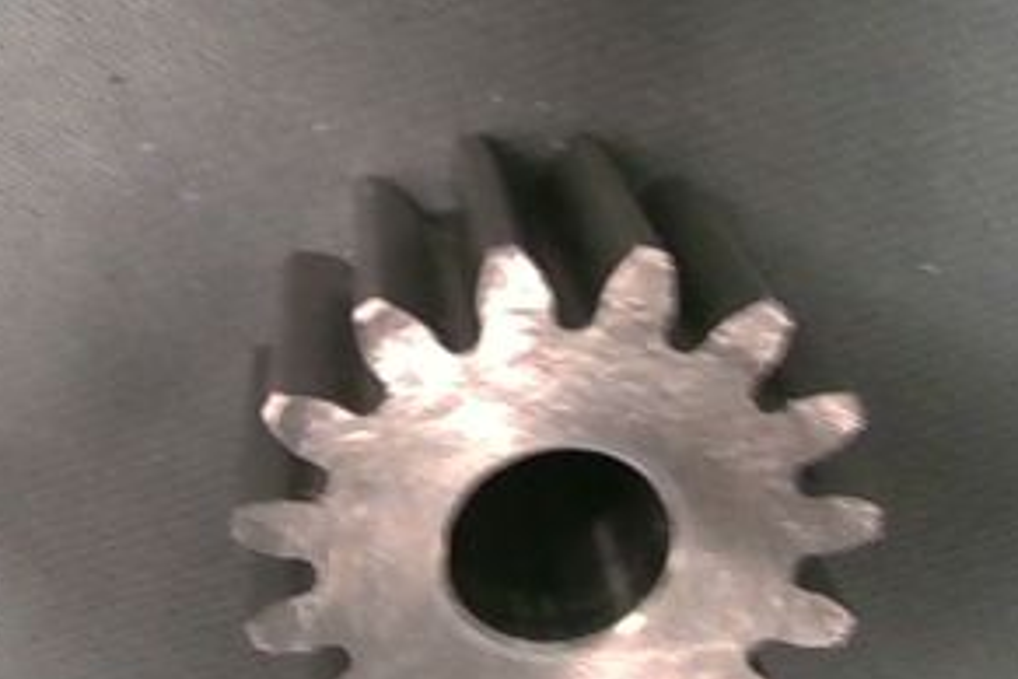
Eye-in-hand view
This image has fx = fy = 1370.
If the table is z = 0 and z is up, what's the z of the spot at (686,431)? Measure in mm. about 24 mm
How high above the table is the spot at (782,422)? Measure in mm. about 24 mm
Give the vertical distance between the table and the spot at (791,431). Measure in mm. about 24 mm
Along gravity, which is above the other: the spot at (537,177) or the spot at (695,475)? the spot at (695,475)
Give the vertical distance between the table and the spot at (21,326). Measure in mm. about 0 mm
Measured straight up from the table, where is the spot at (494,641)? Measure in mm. about 24 mm
